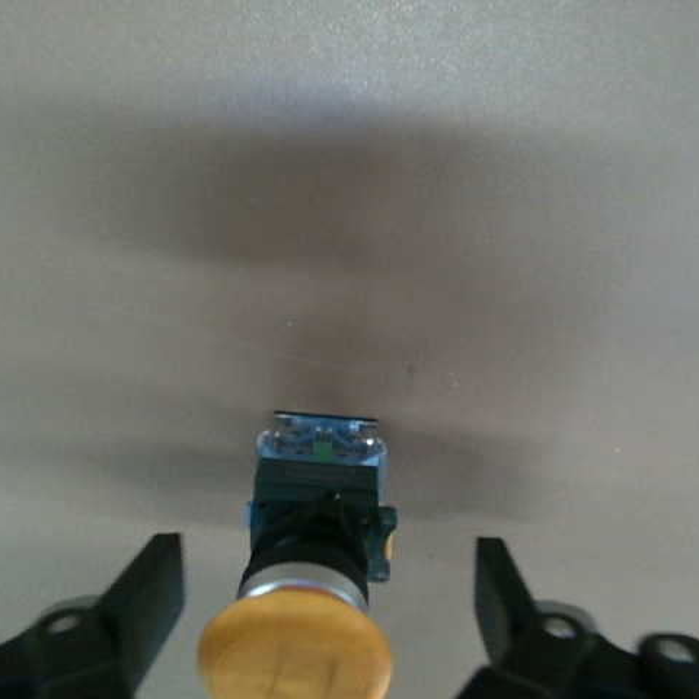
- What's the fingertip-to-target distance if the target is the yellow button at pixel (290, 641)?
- 0.060 m in a straight line.
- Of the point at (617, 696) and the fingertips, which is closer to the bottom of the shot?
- The point at (617, 696) is closer to the bottom edge than the fingertips.
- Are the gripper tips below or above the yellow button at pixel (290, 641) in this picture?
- The gripper tips appear above the yellow button at pixel (290, 641) in the picture.
